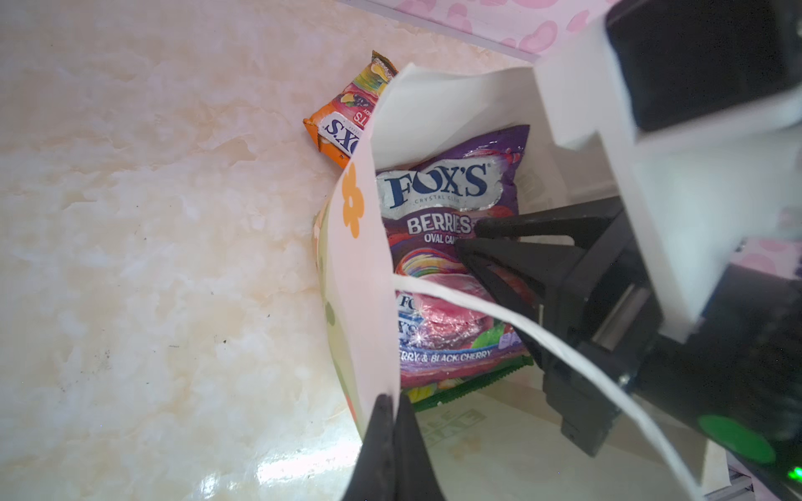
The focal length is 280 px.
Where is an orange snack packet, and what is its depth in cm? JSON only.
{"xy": [335, 126], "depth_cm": 32.3}
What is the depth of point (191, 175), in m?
0.293
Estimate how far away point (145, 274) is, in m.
0.270
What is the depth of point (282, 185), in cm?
32.1
